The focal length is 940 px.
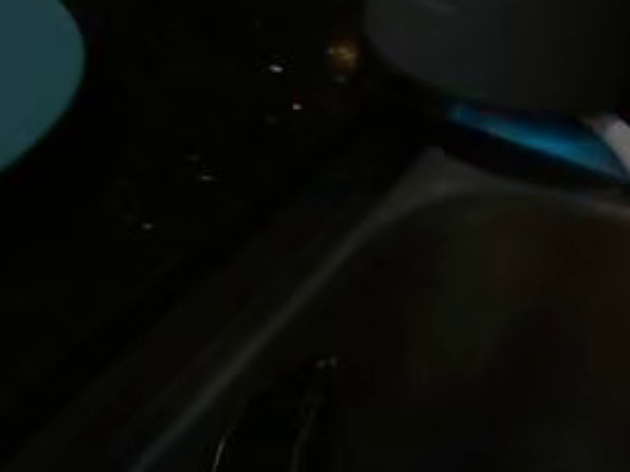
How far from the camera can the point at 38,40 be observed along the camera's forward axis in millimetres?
292

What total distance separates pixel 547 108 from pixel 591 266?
66mm

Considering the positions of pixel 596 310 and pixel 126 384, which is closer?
pixel 126 384

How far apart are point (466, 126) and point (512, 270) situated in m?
0.059

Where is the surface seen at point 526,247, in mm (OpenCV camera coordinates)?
(83, 5, 355)

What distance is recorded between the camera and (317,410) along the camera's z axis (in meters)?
0.098

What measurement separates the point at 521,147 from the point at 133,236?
0.172 m

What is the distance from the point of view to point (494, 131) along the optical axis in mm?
358

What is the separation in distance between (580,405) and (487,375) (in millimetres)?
44

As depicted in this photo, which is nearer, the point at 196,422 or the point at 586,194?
the point at 196,422

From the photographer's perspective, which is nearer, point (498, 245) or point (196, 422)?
point (196, 422)

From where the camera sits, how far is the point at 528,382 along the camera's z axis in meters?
0.375

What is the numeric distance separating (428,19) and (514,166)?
6.6cm

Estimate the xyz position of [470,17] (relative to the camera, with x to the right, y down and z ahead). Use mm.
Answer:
(55, -77, 325)

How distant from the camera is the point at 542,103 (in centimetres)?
33.8

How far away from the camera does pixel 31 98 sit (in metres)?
0.265

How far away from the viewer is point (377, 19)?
35.7cm

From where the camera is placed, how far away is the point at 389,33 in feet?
1.148

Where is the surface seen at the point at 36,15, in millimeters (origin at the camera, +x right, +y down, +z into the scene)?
(-85, -68, 302)

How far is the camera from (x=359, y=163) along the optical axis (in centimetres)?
32.0

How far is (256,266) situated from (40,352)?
3.07 inches
